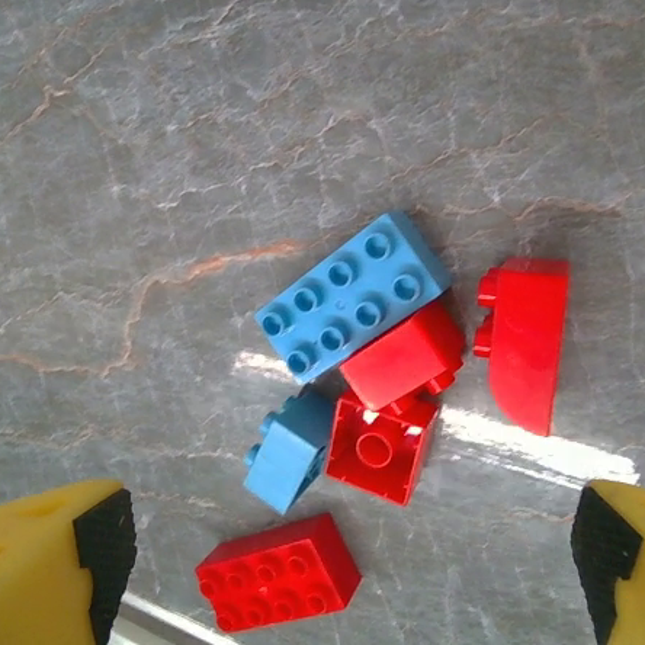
**Which of the blue brick at (x=384, y=273) or the red lego at (x=294, y=571) has the larger y coordinate if y increases downward in the image?**
The red lego

**Viewed upside down, would the red lego at (x=294, y=571) look higher in the photo than the blue brick at (x=384, y=273)?**
Yes

